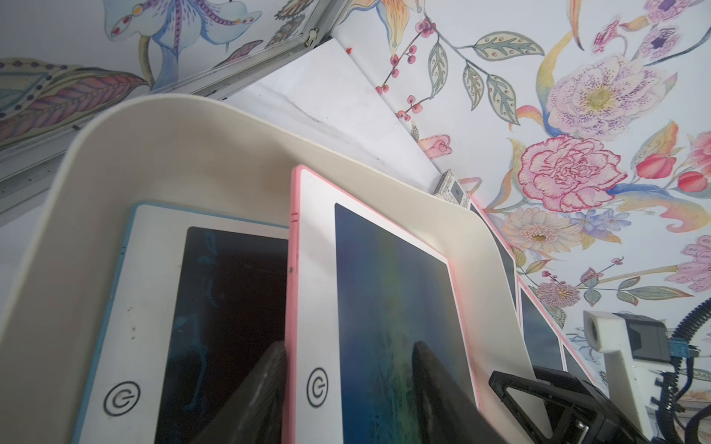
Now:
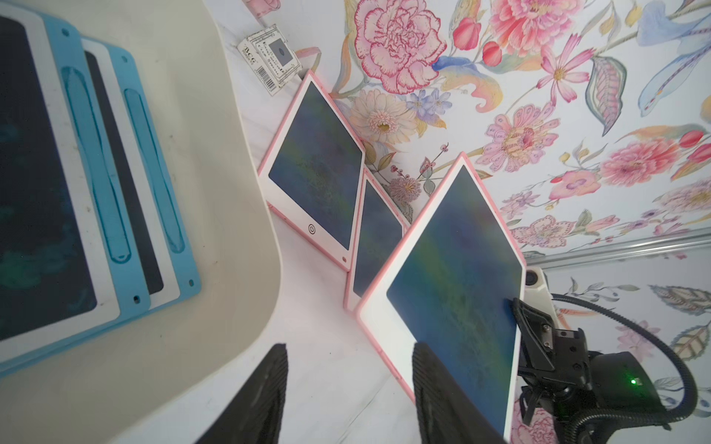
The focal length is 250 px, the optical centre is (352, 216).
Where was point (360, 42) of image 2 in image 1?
[524, 173]
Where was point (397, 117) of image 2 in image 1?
[557, 230]
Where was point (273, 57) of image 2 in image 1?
[452, 198]
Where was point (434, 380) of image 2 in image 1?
on the gripper
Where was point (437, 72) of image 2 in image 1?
[612, 196]
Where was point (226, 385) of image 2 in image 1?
out of view
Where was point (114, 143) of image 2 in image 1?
hidden
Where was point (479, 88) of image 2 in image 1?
[673, 210]
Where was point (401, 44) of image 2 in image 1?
[570, 174]
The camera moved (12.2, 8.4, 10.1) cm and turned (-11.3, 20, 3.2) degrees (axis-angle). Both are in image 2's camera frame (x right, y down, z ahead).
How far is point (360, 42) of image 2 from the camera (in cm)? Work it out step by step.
Same point in image 1: (524, 173)
Lens distortion: small, but non-square pixels can throw off triangulation
Depth by eye ≈ 40.3 cm
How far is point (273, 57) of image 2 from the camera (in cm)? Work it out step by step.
Same point in image 1: (452, 198)
Lens distortion: small, but non-square pixels can throw off triangulation
Depth by eye ≈ 33.5 cm
